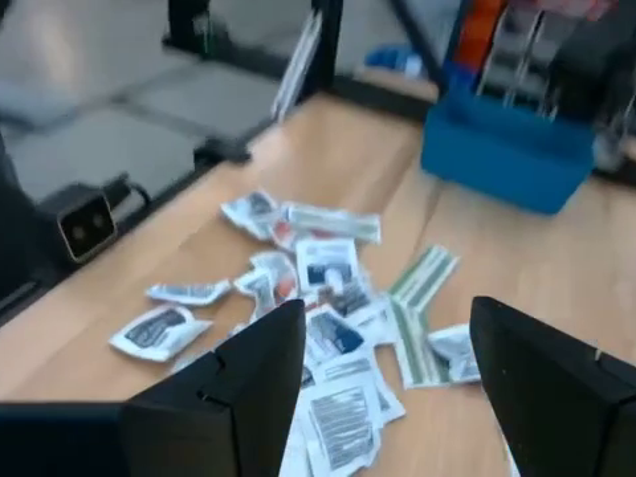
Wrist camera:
Which is further off, the spot at [7, 245] or the spot at [40, 302]?
[a] the spot at [40, 302]
[b] the spot at [7, 245]
b
Tell me how far into the scene the spot at [302, 48] sits, measured from the camera.
[a] 37.2cm
[b] 94.6cm
[c] 59.3cm
c
Say which is more distant from the camera: the spot at [407, 441] or the spot at [308, 302].
[a] the spot at [308, 302]
[b] the spot at [407, 441]
a
